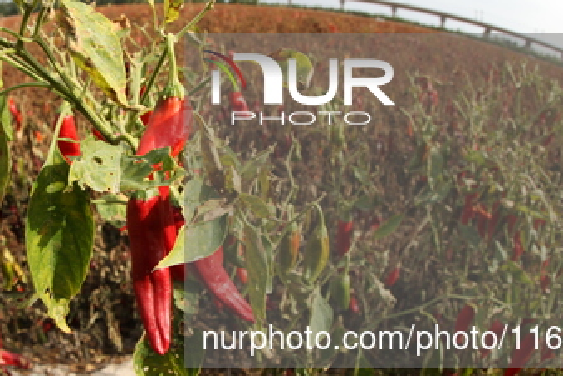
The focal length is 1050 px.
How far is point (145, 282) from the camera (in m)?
0.558
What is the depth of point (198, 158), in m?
0.566
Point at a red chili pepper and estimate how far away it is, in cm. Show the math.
Position in the image: (156, 227)
Edges: (153, 346), (166, 97)
Span in the image = √((166 − 153)² + (346 − 97)²) = 249 px
True span ≈ 13.1 cm
Distance = focal length × true span / span in the image = 1050 × 13.1 / 249 = 55.2 cm
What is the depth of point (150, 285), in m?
0.558
